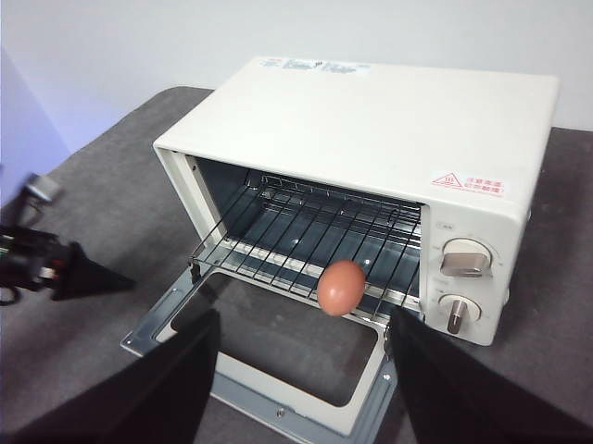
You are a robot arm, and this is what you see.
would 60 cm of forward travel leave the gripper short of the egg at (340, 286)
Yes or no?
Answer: no
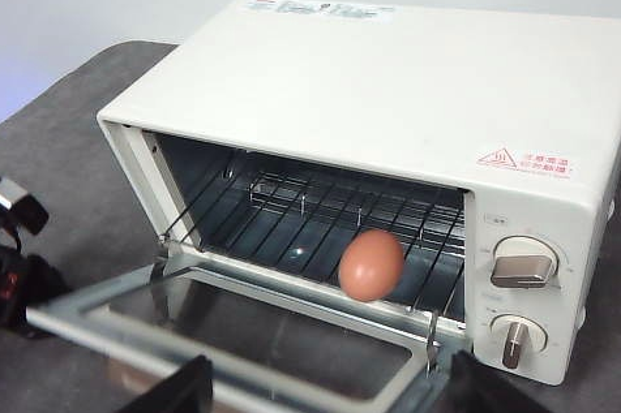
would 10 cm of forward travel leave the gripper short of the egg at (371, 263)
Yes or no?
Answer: yes
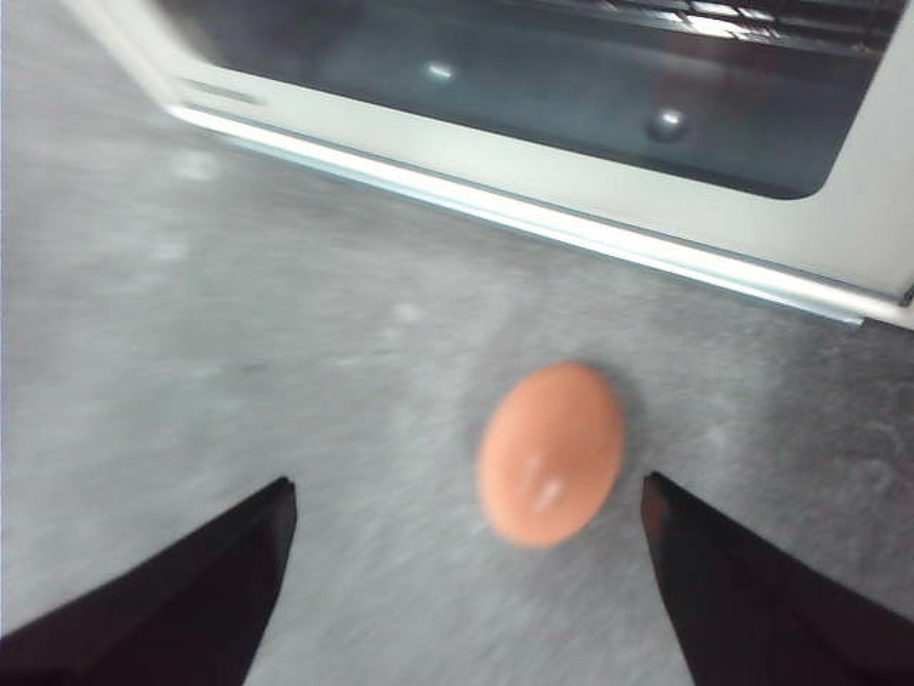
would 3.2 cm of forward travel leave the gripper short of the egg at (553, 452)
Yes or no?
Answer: yes
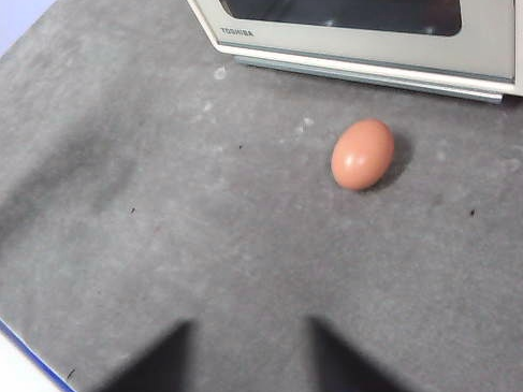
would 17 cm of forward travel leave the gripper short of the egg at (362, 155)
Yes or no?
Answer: yes
